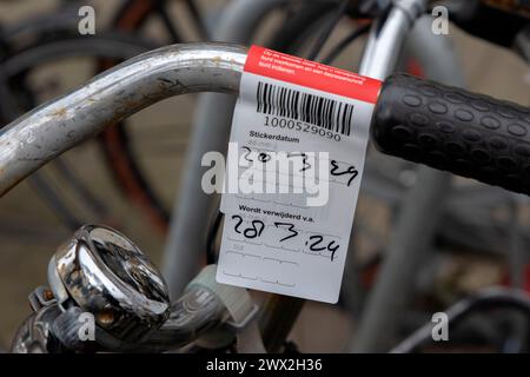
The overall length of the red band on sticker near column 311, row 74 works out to 54 mm.
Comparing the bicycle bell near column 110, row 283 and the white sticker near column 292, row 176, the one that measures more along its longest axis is the white sticker.
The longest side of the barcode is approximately 39 mm.
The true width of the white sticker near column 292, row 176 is 54 mm.
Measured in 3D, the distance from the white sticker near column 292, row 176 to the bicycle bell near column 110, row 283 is 90 mm.
